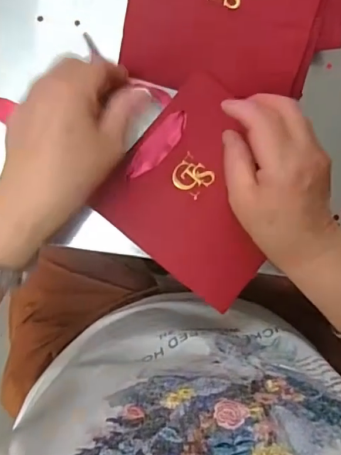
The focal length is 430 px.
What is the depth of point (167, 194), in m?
0.331
